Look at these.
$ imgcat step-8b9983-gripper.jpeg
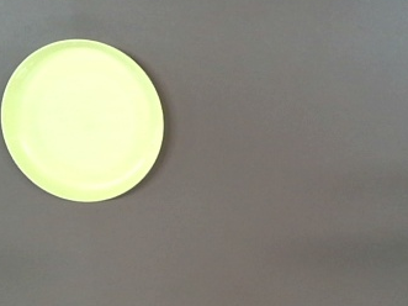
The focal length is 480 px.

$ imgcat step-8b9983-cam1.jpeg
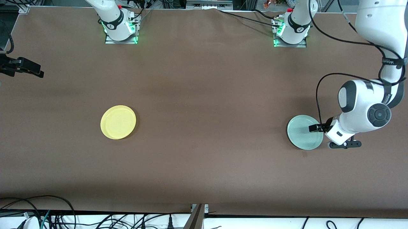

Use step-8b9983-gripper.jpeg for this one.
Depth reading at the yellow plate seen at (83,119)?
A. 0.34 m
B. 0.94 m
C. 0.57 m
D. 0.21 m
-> C.
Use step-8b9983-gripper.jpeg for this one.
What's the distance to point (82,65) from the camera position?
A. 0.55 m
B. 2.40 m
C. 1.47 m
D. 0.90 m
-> A.
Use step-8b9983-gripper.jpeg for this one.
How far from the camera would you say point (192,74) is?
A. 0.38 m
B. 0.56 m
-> B.
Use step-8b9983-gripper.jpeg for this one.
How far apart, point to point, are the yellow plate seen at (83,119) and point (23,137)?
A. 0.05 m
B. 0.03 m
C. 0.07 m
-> C.
